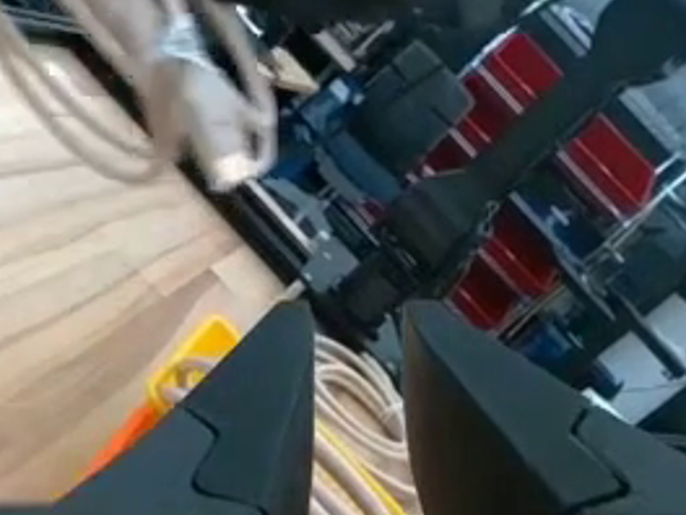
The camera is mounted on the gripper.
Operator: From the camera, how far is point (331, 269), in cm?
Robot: That's 84.4 cm.
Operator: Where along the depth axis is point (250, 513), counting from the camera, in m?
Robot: I'd say 0.059 m.
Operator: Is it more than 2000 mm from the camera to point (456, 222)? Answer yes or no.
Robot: No.
